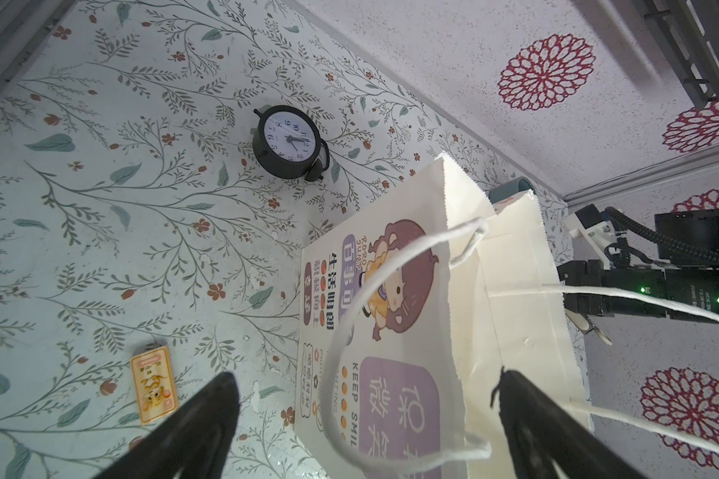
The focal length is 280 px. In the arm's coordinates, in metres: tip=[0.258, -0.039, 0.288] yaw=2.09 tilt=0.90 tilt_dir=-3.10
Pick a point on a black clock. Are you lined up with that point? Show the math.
Black clock: at (286, 142)
Spot straight below the gripper: (249, 343)
Error right in the image ≈ 0.013 m
Error up in the image ≈ 0.238 m
Image right, in the arm's axes = (cos(yaw), sin(yaw)) = (cos(2.09), sin(2.09)) = (-0.496, 0.868)
Image up, in the arm's axes = (-sin(yaw), cos(yaw)) = (-0.868, -0.496)
Move = error right * image right + error up * image up = 0.013 * (-0.496, 0.868) + 0.238 * (-0.868, -0.496) = (-0.213, -0.107) m
Target = tip + move = (0.258, -0.039) + (-0.213, -0.107) = (0.045, -0.146) m
Distance to move = sqrt((-0.213)^2 + (-0.107)^2) = 0.238 m
Lined up (within 0.02 m)? 0.238 >= 0.02, so no
